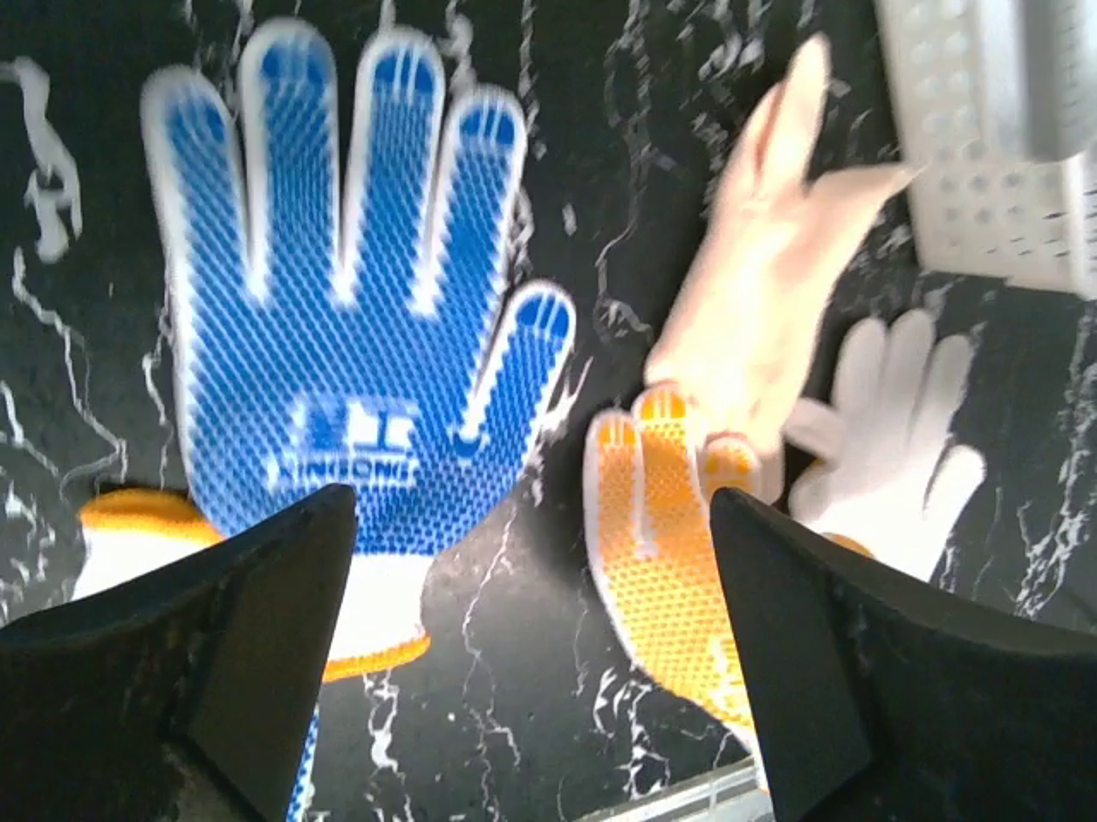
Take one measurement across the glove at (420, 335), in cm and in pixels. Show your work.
Physical span ≈ 13.9 cm
Edge pixels: (176, 365), (573, 317)
Apparent span = √((573 - 176)² + (365 - 317)²) = 400 px
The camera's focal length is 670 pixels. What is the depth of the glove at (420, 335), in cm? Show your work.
Depth = focal length · physical span / apparent span = 670 · 13.9 / 400 = 23.3 cm
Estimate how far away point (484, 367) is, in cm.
25.1
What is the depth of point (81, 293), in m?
0.202
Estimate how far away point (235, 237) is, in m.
0.207
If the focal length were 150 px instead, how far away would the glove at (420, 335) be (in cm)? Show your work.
Depth = focal length · physical span / apparent span = 150 · 13.9 / 400 = 5.2 cm
